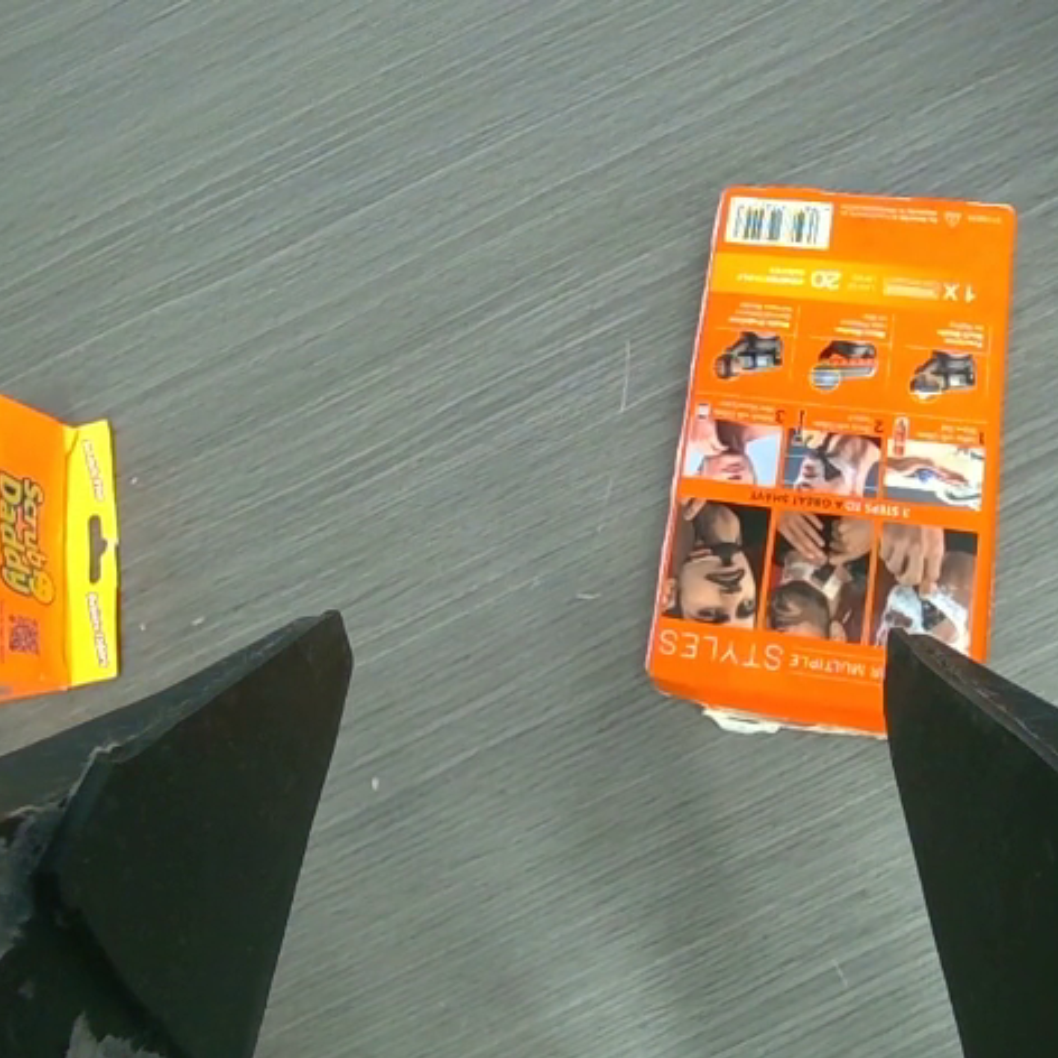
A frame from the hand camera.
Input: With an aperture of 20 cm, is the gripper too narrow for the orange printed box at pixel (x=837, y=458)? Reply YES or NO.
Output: NO.
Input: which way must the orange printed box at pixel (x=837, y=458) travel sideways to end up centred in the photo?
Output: Left.
